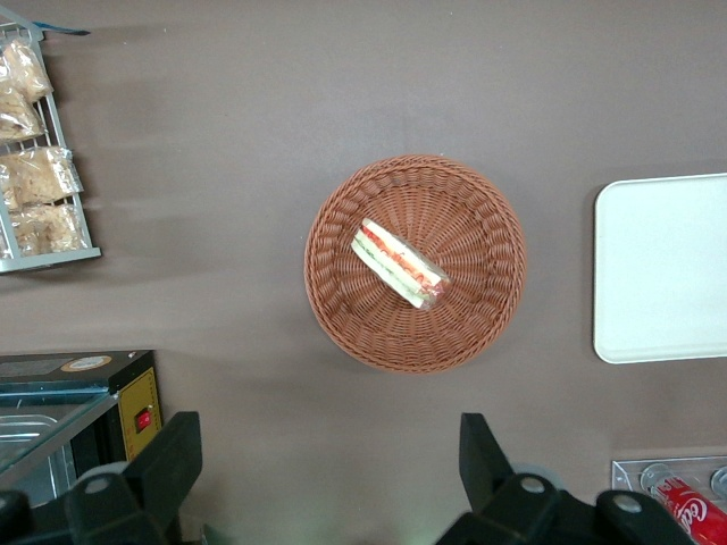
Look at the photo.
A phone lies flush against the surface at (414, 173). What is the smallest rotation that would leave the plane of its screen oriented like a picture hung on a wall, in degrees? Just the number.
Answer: 27
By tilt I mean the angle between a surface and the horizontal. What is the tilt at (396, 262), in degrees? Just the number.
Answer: 41
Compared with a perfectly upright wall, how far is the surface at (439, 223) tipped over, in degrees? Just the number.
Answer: 89
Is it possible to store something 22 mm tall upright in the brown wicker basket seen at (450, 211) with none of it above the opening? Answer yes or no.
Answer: yes
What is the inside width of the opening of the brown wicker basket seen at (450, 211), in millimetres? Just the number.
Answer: 275
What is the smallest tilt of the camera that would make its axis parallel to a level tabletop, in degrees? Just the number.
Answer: 82
